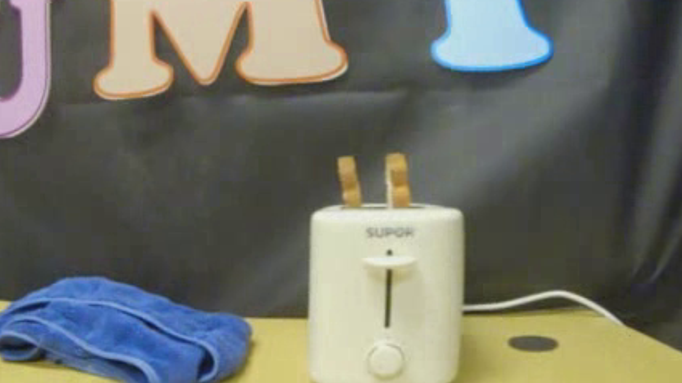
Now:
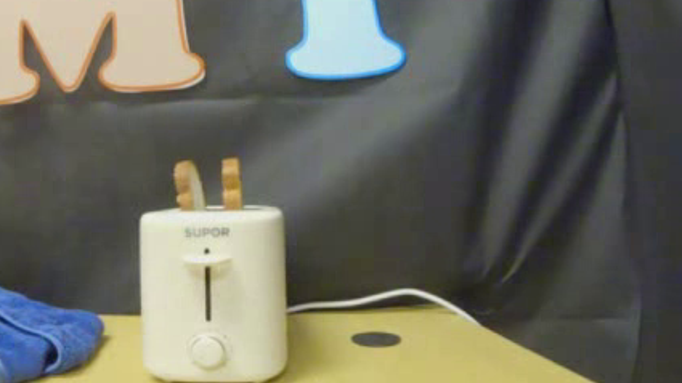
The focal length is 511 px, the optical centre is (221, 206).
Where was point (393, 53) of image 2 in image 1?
[540, 45]
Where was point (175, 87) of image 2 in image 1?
[318, 79]
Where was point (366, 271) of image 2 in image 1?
[522, 272]
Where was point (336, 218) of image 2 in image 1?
[493, 216]
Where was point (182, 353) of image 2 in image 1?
[356, 361]
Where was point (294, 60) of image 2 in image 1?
[439, 51]
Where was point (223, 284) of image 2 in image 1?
[404, 287]
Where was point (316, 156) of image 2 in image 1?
[470, 151]
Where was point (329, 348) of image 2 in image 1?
[488, 353]
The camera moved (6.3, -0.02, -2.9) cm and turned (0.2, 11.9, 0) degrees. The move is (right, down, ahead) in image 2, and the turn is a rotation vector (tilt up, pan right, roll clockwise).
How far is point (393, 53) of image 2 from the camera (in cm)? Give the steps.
Match in image 1: (540, 45)
Lens distortion: too large to triangulate
Depth by eye ~ 71.9 cm
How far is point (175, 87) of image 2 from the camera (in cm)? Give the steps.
Match in image 1: (318, 79)
Lens distortion: too large to triangulate
Depth by eye ~ 75.7 cm
